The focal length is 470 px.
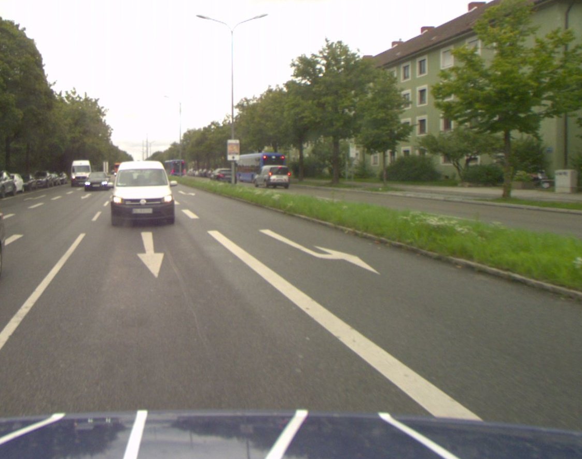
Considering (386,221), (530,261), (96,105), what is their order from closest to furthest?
1. (530,261)
2. (386,221)
3. (96,105)

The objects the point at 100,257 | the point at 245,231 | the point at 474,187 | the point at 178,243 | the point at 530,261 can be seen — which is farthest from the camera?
the point at 474,187

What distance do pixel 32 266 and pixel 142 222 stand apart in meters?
5.17

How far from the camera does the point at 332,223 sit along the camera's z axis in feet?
41.0

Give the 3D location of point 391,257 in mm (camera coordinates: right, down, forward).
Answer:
(1627, 469, 9667)

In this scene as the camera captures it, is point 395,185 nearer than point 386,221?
No

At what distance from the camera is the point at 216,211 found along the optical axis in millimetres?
17406

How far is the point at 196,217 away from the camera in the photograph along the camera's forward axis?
1563cm

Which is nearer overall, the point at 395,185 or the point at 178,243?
the point at 178,243

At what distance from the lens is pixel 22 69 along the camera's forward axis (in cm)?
2844

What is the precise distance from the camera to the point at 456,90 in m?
23.5

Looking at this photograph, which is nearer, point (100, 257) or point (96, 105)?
point (100, 257)

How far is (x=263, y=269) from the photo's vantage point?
8.16 m

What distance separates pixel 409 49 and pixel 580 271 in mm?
54682

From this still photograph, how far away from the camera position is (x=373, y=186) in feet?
138

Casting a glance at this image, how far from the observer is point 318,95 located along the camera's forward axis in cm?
4110

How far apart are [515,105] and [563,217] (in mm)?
5684

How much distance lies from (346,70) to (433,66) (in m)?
14.3

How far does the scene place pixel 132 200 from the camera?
39.0 ft

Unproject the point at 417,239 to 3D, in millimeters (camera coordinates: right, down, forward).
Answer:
(2060, 130, 9658)

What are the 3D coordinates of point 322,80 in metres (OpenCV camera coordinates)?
(2.10, -11.67, 38.32)

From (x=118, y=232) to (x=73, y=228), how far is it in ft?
5.75

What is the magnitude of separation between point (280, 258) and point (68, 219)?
29.4 ft
